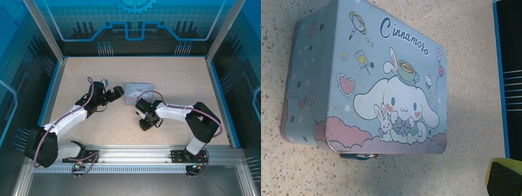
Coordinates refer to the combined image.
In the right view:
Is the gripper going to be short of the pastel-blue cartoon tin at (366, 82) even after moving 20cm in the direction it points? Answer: No
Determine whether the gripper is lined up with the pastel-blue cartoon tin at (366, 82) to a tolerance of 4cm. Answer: Yes
